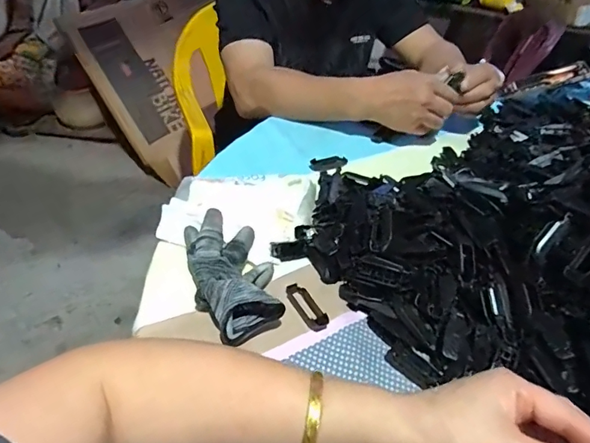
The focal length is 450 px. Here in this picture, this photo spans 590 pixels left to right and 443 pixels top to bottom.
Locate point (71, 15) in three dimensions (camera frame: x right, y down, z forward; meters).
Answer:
(-1.014, -0.931, 2.047)

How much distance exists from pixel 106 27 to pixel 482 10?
1.678 metres

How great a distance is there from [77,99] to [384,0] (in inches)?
73.30

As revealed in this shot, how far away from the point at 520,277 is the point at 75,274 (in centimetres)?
157.1

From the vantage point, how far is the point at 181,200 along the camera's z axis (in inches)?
19.59

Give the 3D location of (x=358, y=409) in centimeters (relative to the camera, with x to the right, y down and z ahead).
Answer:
(3.9, 11.6, 27.9)

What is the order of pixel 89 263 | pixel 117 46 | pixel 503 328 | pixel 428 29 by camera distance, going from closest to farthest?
pixel 503 328, pixel 428 29, pixel 89 263, pixel 117 46

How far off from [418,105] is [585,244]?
0.330 meters

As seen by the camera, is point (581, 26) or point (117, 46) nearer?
point (581, 26)

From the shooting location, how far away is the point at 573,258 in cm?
38.5

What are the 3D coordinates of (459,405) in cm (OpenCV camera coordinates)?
(9.6, 10.8, 26.4)

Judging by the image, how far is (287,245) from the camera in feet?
1.586

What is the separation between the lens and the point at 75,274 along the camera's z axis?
5.297 ft

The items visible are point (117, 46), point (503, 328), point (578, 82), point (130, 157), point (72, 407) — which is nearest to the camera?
point (72, 407)

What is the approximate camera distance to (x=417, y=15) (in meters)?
1.036

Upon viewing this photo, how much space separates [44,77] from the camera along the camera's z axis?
2.331 m

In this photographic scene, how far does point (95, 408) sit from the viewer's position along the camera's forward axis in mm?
273

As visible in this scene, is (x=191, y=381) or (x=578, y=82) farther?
(x=578, y=82)

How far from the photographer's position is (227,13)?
93.0 centimetres

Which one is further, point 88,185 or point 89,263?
point 88,185

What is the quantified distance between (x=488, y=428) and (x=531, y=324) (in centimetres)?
16.1

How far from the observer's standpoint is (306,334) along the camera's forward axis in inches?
15.88

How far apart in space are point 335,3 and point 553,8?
122.4cm
